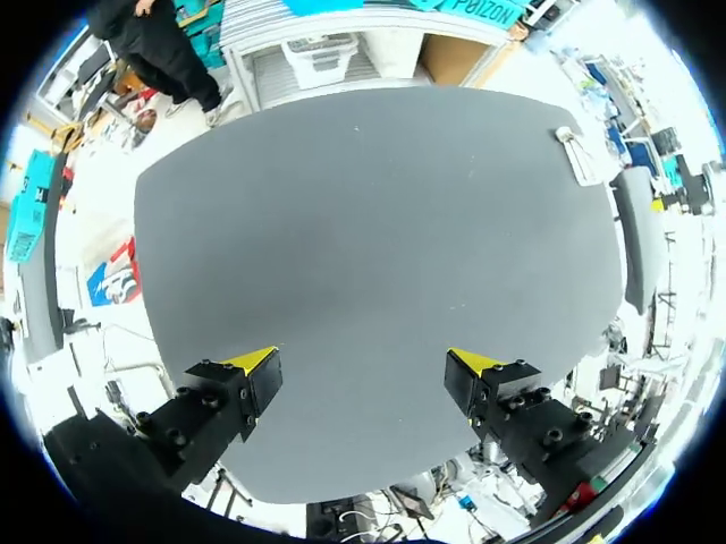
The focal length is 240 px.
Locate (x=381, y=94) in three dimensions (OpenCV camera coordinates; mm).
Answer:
(33, -304, 334)

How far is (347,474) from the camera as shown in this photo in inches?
11.97

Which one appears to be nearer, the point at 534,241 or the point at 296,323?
the point at 296,323

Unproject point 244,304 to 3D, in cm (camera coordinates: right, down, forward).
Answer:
(-16.0, 4.6, 29.6)

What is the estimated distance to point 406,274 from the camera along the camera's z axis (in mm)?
328

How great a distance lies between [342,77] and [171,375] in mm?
1334

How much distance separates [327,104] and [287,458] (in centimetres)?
58.5

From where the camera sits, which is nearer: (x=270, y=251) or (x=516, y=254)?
(x=270, y=251)

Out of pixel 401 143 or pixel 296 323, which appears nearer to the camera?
pixel 296 323

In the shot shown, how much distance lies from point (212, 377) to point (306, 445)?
0.339 metres

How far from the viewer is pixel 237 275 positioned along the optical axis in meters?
0.296

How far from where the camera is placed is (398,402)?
32.1 centimetres

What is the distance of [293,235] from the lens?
30.9 cm

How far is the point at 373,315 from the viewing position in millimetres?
320

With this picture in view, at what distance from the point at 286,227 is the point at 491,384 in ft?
0.980

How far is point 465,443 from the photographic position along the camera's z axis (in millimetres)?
337

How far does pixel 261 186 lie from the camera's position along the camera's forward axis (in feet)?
0.999
